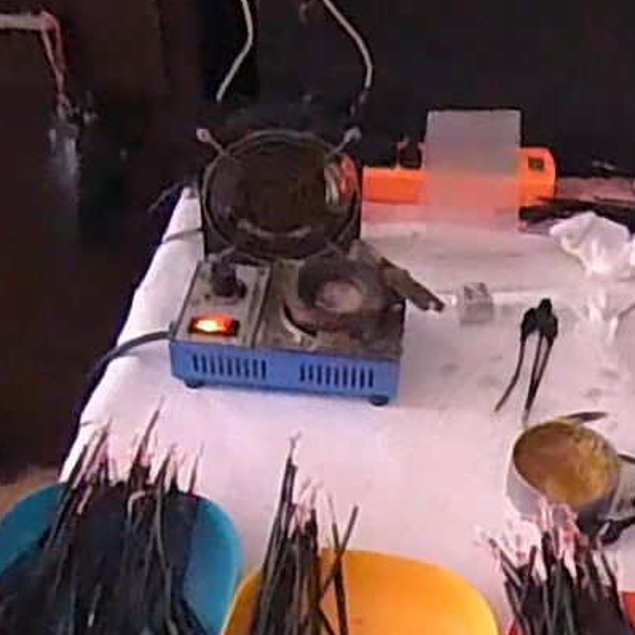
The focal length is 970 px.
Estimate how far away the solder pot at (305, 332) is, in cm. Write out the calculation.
Edges: (188, 286), (440, 310)
Real size ≈ 17.4 cm
Apparent size = √((440 − 188)² + (310 − 286)²) = 253 px
Depth = focal length × real size / apparent size = 970 × 17.4 / 253 = 66.7 cm
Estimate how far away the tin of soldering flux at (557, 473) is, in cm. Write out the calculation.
Edges: (507, 473), (621, 473)
Real size ≈ 7.0 cm
Apparent size = 621 − 507 = 114 px
Depth = focal length × real size / apparent size = 970 × 7.0 / 114 = 59.6 cm
